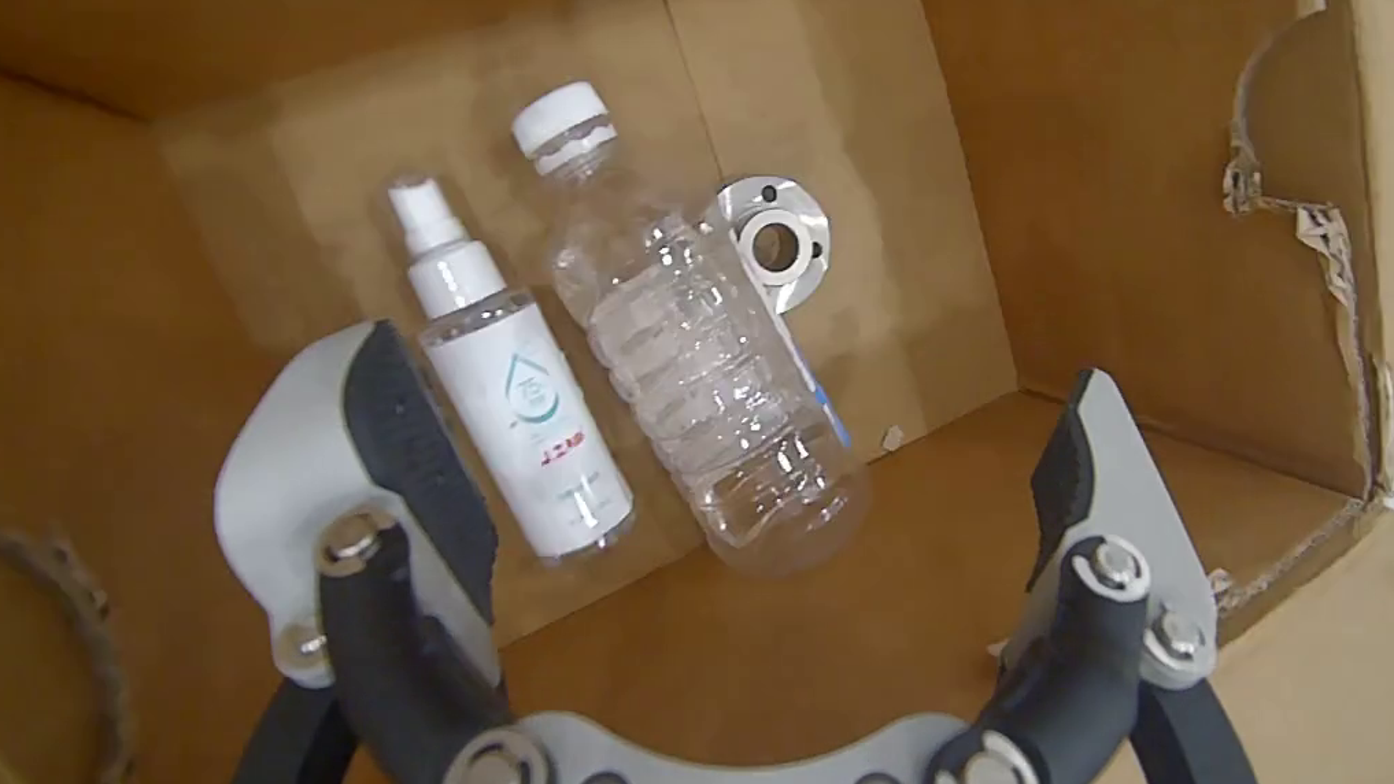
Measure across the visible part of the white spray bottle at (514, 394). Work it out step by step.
Real size ≈ 13.4 cm
Edge pixels: (402, 181), (596, 548)
Apparent size = √((596 − 402)² + (548 − 181)²) = 415 px
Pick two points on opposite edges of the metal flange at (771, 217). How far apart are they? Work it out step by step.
Real size ≈ 5.0 cm
Edge pixels: (746, 177), (817, 290)
Apparent size = √((817 − 746)² + (290 − 177)²) = 133 px
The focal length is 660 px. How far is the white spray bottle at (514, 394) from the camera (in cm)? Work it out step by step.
Distance from the camera = focal length × real size / apparent size = 660 × 13.4 / 415 = 21.3 cm
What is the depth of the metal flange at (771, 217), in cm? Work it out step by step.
Distance from the camera = focal length × real size / apparent size = 660 × 5.0 / 133 = 24.8 cm
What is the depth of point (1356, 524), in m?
0.178
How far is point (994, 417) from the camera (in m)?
0.296
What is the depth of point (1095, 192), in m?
0.231
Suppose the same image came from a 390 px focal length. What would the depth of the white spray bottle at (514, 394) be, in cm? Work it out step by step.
Distance from the camera = focal length × real size / apparent size = 390 × 13.4 / 415 = 12.6 cm
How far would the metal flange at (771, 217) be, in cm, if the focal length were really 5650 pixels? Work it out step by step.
Distance from the camera = focal length × real size / apparent size = 5650 × 5.0 / 133 = 212.4 cm
